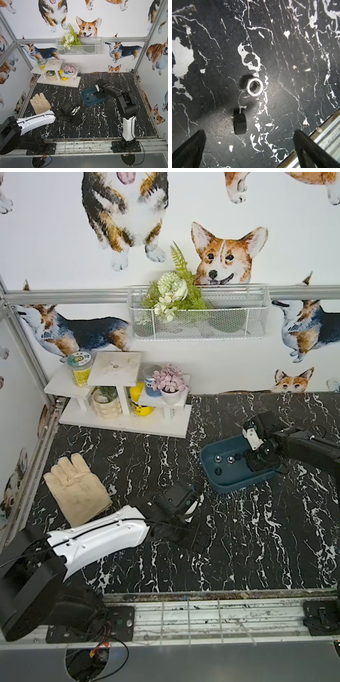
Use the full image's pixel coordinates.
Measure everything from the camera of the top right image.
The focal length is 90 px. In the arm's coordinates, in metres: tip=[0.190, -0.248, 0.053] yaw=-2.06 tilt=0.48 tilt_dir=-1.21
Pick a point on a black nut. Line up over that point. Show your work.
Black nut: pixel (239, 125)
Spot straight below the gripper: (244, 123)
Offset right in the picture ≈ -0.006 m
Offset up in the picture ≈ -0.001 m
Picture right, in the arm's axes = (cos(yaw), sin(yaw)) = (cos(-2.06), sin(-2.06)) = (-0.470, -0.883)
Picture up, in the arm's axes = (-sin(yaw), cos(yaw)) = (0.883, -0.470)
Move = offset right · picture right + offset up · picture up = -0.006 · (-0.470, -0.883) + (-0.001) · (0.883, -0.470) = (0.002, 0.006) m
New position = tip + move = (0.190, -0.248) + (0.002, 0.006) = (0.192, -0.242) m
Distance to move = √(0.002² + 0.006²) = 0.006 m
Already lined up (within 0.02 m)? 0.006 < 0.02, so yes
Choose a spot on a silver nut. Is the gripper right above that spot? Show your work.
Silver nut: pixel (254, 87)
Spot straight below the gripper: (244, 123)
Offset right in the picture ≈ 0.020 m
Offset up in the picture ≈ 0.038 m
Picture right, in the arm's axes = (cos(yaw), sin(yaw)) = (cos(-2.06), sin(-2.06)) = (-0.470, -0.883)
Picture up, in the arm's axes = (-sin(yaw), cos(yaw)) = (0.883, -0.470)
Move = offset right · picture right + offset up · picture up = 0.020 · (-0.470, -0.883) + 0.038 · (0.883, -0.470) = (0.024, -0.036) m
New position = tip + move = (0.190, -0.248) + (0.024, -0.036) = (0.214, -0.284) m
Distance to move = √(0.024² + (-0.036)²) = 0.043 m
Lined up (within 0.02 m)? 0.043 ≥ 0.02, so no
